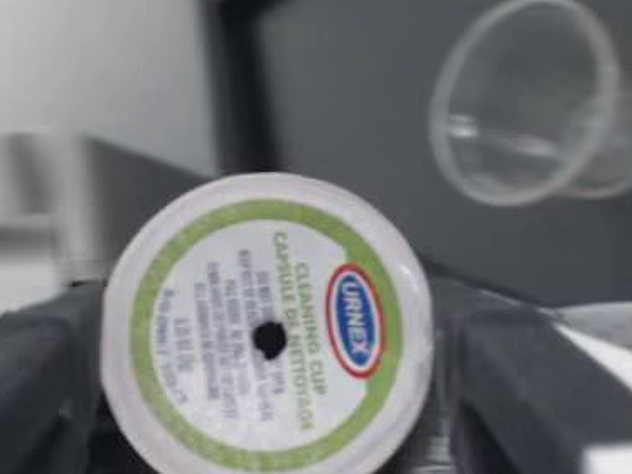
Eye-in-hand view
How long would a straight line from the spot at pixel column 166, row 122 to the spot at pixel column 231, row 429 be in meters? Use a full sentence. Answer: From the spot at pixel column 166, row 122 to the spot at pixel column 231, row 429 it is 0.613 m.
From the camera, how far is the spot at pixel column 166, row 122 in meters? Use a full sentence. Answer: The distance between the camera and the spot at pixel column 166, row 122 comes out to 0.723 m.
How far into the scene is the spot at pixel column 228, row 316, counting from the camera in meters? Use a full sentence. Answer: Seen from the camera, the spot at pixel column 228, row 316 lies at a depth of 0.129 m.
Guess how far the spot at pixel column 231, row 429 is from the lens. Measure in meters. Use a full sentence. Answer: The spot at pixel column 231, row 429 has a depth from the camera of 0.125 m.
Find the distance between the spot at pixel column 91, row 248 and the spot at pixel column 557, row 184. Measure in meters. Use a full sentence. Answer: The real-world distance between the spot at pixel column 91, row 248 and the spot at pixel column 557, row 184 is approximately 0.217 m.
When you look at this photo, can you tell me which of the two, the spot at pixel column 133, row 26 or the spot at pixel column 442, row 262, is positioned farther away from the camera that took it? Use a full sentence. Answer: Ranking the spot at pixel column 133, row 26 and the spot at pixel column 442, row 262 by depth, the farther comes out as the spot at pixel column 133, row 26.
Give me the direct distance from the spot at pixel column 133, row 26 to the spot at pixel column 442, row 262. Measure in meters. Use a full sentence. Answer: The spot at pixel column 442, row 262 lies at a distance from the spot at pixel column 133, row 26 of about 0.298 m.
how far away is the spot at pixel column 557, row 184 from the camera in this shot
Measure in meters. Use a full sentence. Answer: The distance from the camera to the spot at pixel column 557, row 184 is 0.452 m.
